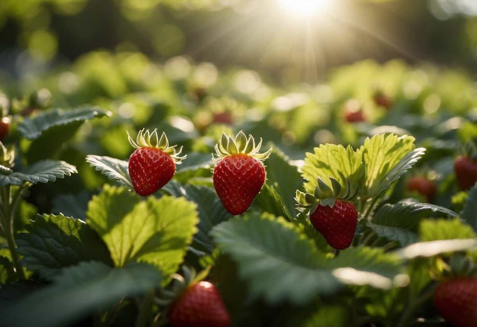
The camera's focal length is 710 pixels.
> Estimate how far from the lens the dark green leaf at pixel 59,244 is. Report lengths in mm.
359 millimeters.
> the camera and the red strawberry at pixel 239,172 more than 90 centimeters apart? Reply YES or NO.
NO
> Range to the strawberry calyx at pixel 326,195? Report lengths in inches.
The camera is 14 inches from the strawberry calyx at pixel 326,195.
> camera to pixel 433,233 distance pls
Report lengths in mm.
The depth is 333 millimeters.
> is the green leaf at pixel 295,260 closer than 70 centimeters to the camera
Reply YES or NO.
YES
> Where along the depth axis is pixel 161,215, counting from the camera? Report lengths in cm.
About 33 centimeters.
